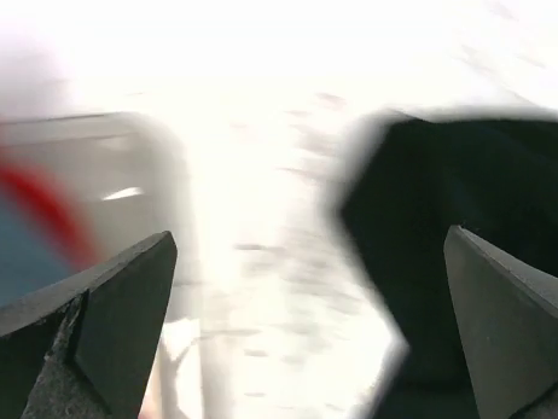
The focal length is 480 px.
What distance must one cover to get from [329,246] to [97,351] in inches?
13.72

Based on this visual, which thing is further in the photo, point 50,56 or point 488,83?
point 488,83

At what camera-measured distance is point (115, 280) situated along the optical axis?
10.8 cm

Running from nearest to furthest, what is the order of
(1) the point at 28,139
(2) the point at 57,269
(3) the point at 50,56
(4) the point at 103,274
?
(4) the point at 103,274, (2) the point at 57,269, (1) the point at 28,139, (3) the point at 50,56

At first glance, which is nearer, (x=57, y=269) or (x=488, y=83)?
(x=57, y=269)

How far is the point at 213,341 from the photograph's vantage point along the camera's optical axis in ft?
1.362

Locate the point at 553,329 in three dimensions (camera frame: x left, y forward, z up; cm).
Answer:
(-4.8, 8.0, -2.1)

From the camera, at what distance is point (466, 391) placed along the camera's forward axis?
410 millimetres

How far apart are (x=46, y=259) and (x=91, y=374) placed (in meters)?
0.255

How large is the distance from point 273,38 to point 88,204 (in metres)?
0.237

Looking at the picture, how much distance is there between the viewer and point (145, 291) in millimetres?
127

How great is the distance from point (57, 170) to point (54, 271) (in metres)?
0.130

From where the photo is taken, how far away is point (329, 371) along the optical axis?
42.0cm

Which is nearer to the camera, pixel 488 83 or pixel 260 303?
pixel 260 303

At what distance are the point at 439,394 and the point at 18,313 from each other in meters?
0.398

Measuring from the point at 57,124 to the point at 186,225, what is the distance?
140 millimetres

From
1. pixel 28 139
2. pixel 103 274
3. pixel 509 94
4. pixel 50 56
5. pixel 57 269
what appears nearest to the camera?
pixel 103 274

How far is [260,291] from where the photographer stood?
42.6 centimetres

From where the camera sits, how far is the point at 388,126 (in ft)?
1.530

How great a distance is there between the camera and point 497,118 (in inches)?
18.91

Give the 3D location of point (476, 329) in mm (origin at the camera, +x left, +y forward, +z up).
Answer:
(-51, 121, -31)

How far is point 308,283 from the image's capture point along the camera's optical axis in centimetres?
43.1

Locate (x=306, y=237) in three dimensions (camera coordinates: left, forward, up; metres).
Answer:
(-0.026, 0.438, -0.025)
